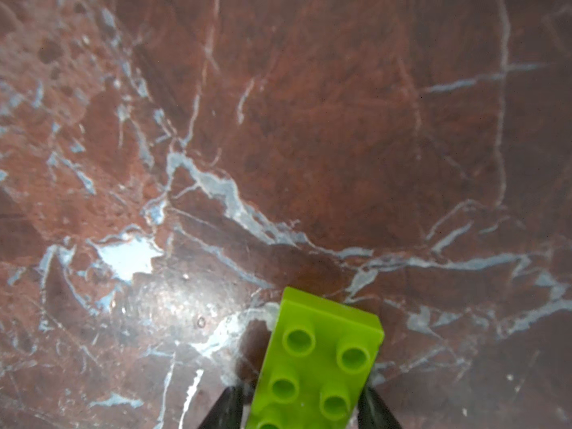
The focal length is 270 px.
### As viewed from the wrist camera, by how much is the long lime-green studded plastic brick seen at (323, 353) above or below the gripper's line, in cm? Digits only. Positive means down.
-2.4

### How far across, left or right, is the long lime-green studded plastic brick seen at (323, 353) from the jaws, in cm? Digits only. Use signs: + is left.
-0.7

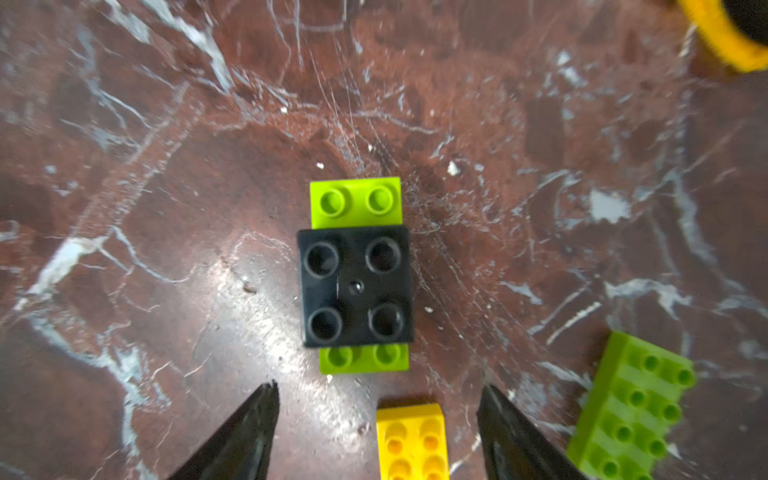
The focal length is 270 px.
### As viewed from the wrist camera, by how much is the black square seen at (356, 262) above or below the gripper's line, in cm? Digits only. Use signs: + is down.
-5.0

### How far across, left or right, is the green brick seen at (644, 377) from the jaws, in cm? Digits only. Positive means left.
-12.2

